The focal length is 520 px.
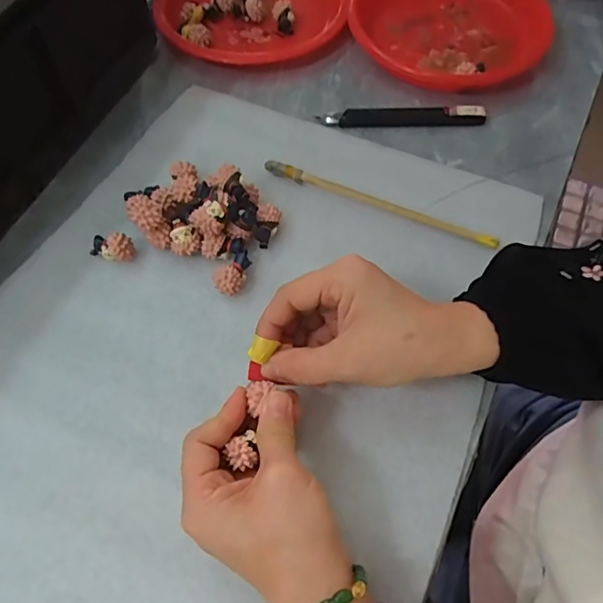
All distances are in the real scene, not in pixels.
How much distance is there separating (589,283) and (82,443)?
310mm

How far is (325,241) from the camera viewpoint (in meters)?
0.38

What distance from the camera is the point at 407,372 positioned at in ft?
0.90

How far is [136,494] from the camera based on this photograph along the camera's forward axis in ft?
0.98

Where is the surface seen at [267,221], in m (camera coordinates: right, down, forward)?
(-0.024, -0.057, 0.373)

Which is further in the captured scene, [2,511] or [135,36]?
[135,36]

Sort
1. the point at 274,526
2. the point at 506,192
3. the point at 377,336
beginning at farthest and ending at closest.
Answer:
the point at 506,192 → the point at 377,336 → the point at 274,526

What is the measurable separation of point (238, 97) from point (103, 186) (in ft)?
0.46

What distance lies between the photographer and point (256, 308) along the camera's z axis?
358 mm

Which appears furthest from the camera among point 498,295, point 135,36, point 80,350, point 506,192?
point 135,36

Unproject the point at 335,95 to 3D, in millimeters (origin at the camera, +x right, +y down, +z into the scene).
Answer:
(30, -183, 462)

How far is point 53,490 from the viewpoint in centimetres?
30.0

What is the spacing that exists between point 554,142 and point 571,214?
77.1 centimetres

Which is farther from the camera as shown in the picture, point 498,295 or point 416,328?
point 498,295

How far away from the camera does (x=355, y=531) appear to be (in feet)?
0.94

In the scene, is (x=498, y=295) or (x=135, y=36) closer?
(x=498, y=295)

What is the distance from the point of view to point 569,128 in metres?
0.44

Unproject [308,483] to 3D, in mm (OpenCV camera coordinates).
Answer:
(3, 87, 249)

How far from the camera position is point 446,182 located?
0.41 meters

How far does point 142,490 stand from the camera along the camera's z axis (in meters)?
0.30

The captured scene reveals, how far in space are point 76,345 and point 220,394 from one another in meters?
0.10

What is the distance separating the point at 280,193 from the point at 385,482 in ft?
0.73

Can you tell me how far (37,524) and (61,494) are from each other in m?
0.02
